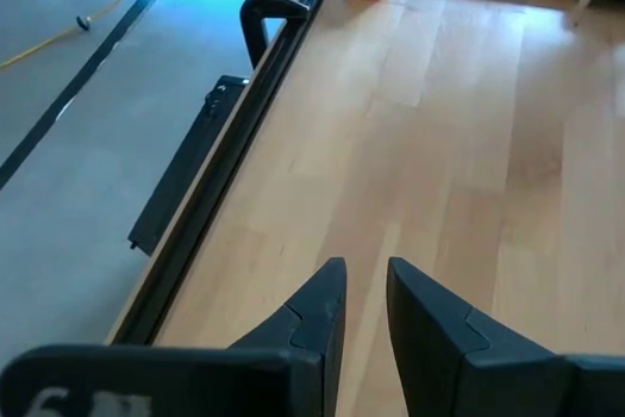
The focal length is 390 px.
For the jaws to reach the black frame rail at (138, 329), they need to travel fifteen centimetres left, thirteen centimetres down and fourteen centimetres forward.
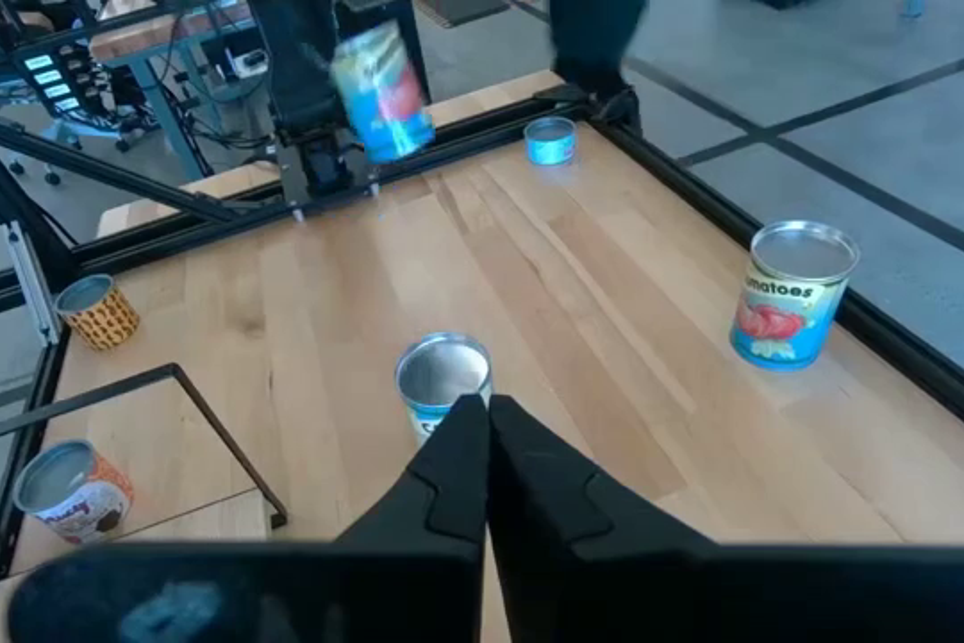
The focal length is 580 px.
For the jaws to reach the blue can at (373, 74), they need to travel six centimetres left, eight centimetres up and forty-one centimetres forward.
